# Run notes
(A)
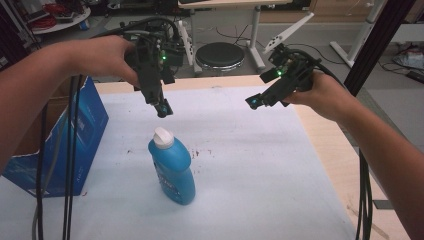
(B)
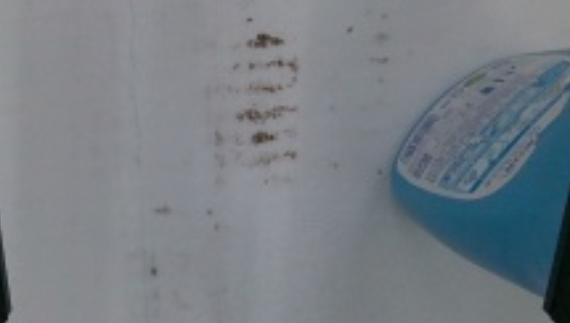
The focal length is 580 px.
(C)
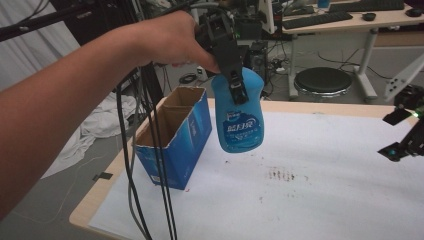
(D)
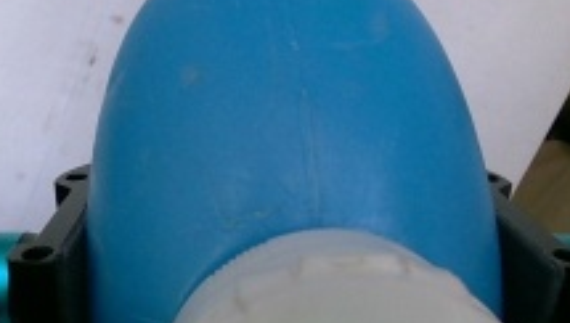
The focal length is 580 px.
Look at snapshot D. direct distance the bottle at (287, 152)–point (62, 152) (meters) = 0.336
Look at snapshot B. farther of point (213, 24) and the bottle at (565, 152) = point (213, 24)
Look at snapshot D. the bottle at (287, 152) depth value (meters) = 0.081
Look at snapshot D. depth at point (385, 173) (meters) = 0.083
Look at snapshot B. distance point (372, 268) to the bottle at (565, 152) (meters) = 0.144
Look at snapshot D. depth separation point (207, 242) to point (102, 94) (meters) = 0.300
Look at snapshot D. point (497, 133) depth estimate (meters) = 0.401
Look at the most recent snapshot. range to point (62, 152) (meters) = 0.380
